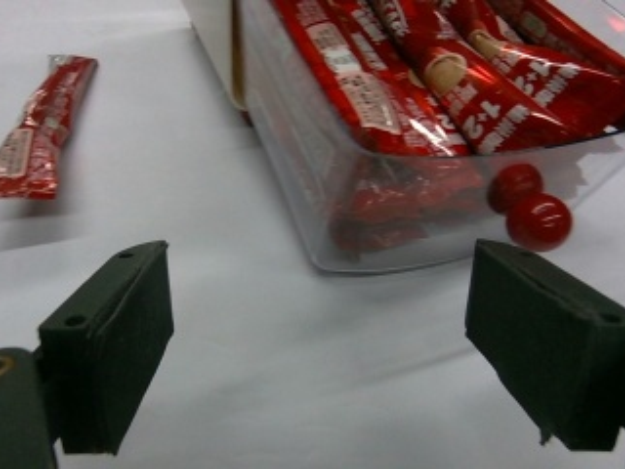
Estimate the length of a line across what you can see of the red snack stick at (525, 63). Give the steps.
Actual span ≈ 6.8 cm
Opposite edges: (454, 24), (622, 116)
Span in the image = √((622 − 454)² + (116 − 24)²) = 192 px
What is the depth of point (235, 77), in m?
0.183
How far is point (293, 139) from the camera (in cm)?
14.4
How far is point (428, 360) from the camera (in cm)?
12.8
